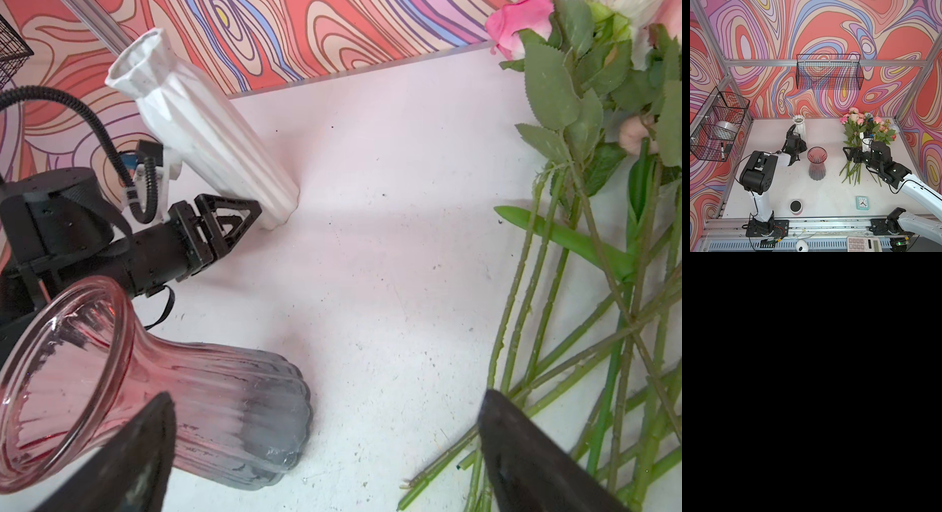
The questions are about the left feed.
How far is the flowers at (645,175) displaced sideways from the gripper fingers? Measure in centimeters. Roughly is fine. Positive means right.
+26
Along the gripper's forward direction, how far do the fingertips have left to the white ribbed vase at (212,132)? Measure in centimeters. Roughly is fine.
29
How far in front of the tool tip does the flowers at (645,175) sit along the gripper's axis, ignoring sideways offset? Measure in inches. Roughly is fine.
7
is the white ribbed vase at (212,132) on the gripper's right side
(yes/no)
no
